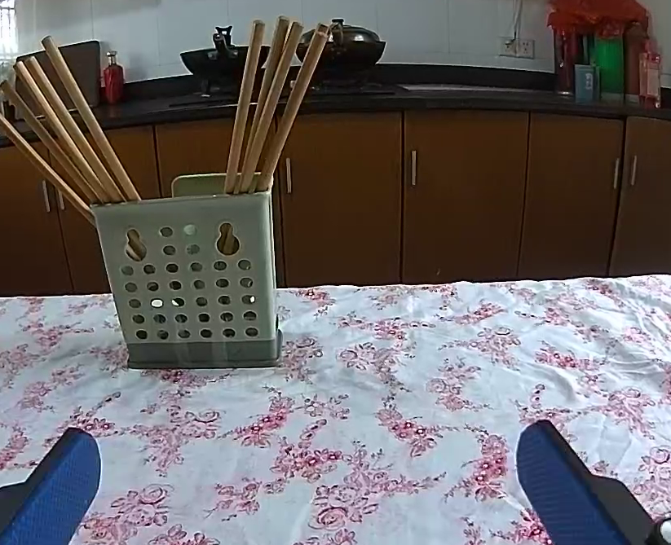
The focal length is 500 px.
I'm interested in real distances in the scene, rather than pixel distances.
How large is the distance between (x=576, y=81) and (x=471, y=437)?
185.0 cm

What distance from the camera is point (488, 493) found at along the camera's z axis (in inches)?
10.37

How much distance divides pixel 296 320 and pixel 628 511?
40.2 cm

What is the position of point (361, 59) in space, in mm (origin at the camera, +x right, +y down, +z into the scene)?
(93, -712, 1585)

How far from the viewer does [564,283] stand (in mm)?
534

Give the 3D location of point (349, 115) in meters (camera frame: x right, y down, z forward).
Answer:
(0.043, -0.464, 1.439)

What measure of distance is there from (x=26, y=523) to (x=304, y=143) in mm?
1459

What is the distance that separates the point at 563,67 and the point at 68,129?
2026 millimetres

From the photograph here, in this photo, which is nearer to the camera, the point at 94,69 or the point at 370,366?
the point at 370,366

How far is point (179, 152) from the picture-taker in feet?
4.756

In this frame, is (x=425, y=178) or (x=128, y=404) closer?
(x=128, y=404)

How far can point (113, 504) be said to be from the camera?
0.823 ft

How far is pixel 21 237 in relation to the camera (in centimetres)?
150.7

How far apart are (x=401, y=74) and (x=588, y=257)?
1.011 metres

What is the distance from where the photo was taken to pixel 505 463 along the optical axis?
0.935ft

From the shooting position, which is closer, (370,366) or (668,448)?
(668,448)

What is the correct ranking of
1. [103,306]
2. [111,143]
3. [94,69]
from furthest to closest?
[94,69] → [111,143] → [103,306]

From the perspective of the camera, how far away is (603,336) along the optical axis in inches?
16.62

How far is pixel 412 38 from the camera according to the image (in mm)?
1868

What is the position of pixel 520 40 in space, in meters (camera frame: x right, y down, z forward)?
(0.789, -0.981, 1.870)

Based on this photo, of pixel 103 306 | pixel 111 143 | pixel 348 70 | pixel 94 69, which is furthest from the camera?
pixel 94 69

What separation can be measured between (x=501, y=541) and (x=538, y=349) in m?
0.215

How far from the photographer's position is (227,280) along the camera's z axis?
36.4cm
